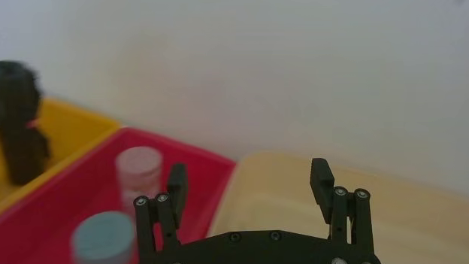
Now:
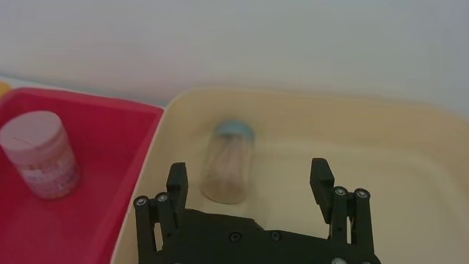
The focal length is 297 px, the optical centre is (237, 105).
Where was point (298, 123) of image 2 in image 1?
hidden
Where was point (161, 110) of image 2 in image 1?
[234, 163]
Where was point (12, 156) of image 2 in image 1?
[123, 177]
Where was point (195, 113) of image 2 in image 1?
[258, 172]
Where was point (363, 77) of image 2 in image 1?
[410, 165]
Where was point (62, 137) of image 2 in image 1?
[158, 170]
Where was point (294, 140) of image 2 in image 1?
hidden
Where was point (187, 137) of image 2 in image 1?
[247, 191]
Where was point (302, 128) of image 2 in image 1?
hidden
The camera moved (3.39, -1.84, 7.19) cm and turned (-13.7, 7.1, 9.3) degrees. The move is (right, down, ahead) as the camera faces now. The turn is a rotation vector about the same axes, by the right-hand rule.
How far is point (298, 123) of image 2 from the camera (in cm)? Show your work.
Match in image 1: hidden, so can't triangulate
Depth ~ 36.9 cm
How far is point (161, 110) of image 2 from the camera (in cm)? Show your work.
Match in image 1: (234, 163)
Lens distortion: small
Corrected for the turn = (234, 163) rotated by (13.7, -7.1, -9.3) degrees = (201, 94)
Disparity in x = 201 - 161 = 40 px
Pixels from centre = 201 - 237 = -36 px
Depth = (focal length * move right - pixels from centre * move ahead) / disparity = (297 * 3.39 - (-36) * 7.19) / 40 = (1006.83 - (-258.84)) / 40 = 1265.67 / 40 = 31.6 cm
